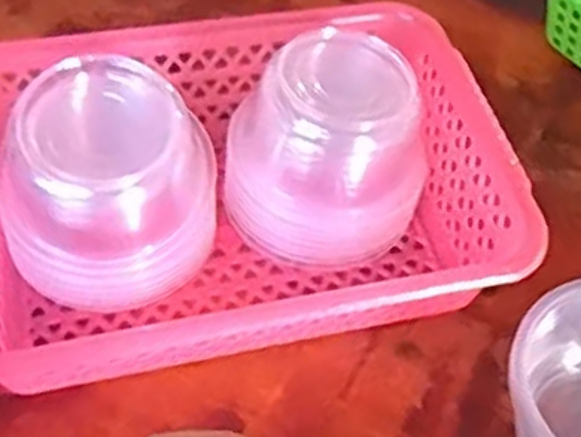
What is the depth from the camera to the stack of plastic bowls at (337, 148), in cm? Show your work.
Edge pixels: (324, 27), (324, 270)
Physical size across the view ≈ 13.9 cm
Size in the image = 270 - 27 = 243 px
Focal length ≈ 900 px
Distance = focal length × physical size / size in the image = 900 × 13.9 / 243 = 51.5 cm
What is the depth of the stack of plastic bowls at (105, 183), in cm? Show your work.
Edge pixels: (105, 53), (105, 313)
Physical size across the view ≈ 14.0 cm
Size in the image = 313 - 53 = 260 px
Distance = focal length × physical size / size in the image = 900 × 14.0 / 260 = 48.5 cm
